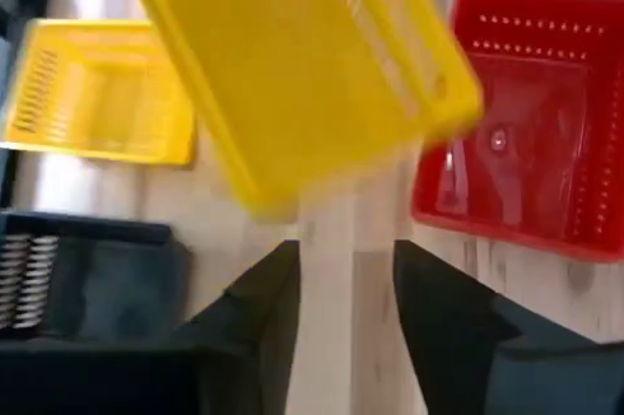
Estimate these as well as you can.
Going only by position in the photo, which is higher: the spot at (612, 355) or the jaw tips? The jaw tips
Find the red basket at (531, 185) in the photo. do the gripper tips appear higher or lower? Lower
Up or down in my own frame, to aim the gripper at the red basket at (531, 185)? Down
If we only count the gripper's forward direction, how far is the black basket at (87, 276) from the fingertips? Around 21cm
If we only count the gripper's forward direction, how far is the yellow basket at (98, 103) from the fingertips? Around 29cm
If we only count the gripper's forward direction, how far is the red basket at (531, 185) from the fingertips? Around 18cm
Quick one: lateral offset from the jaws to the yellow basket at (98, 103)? 21cm left
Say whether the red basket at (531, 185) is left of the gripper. No
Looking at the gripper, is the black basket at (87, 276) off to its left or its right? Left
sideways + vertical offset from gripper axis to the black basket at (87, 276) 20cm left; 13cm down
